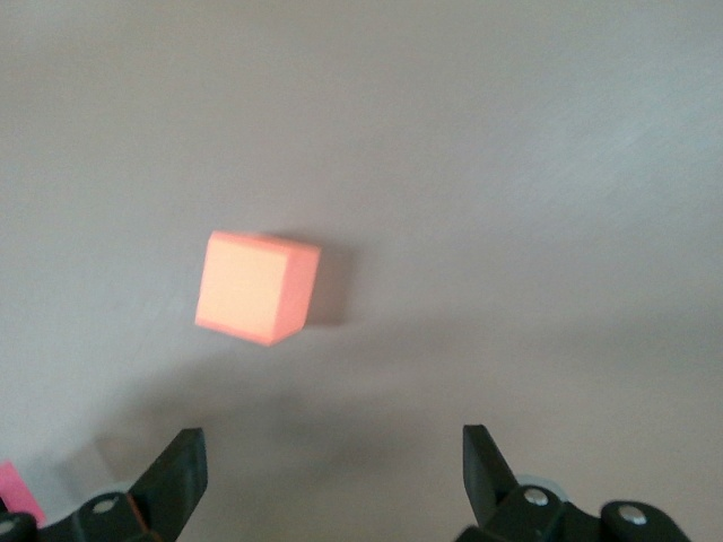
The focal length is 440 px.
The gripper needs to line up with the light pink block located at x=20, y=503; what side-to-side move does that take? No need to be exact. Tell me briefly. Approximately 315 millimetres to the left.
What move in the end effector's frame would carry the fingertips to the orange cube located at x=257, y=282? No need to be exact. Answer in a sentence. You'd move 57 millimetres to the left, 39 millimetres up and 125 millimetres forward.
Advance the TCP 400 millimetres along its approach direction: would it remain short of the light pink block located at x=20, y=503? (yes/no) No.
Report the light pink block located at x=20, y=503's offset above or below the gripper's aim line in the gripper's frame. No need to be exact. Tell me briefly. You'd move 188 millimetres down.
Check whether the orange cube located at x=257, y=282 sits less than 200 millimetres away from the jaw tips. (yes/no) Yes.
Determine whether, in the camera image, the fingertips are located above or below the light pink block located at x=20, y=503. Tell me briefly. In the camera image, the fingertips are above the light pink block located at x=20, y=503.
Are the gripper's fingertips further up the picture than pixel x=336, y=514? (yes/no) Yes.
